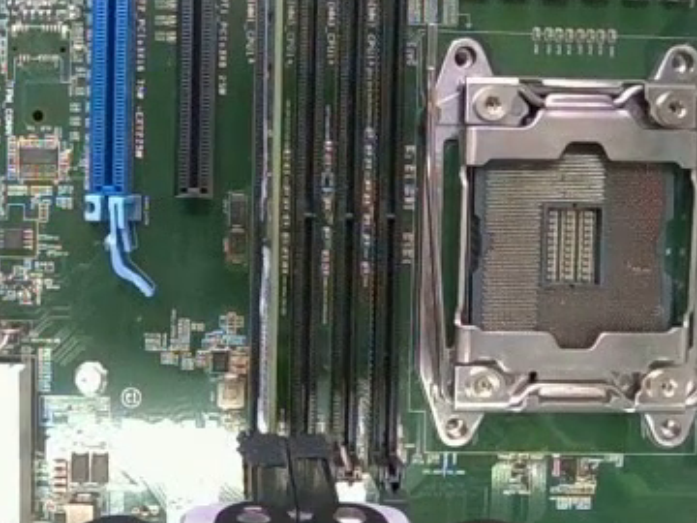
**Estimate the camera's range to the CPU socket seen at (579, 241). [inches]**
about 7.8 in

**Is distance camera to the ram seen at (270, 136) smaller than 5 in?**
no

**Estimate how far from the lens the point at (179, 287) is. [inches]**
about 7.4 in

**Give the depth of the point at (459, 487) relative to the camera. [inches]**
about 8.0 in

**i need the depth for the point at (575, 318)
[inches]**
about 7.9 in

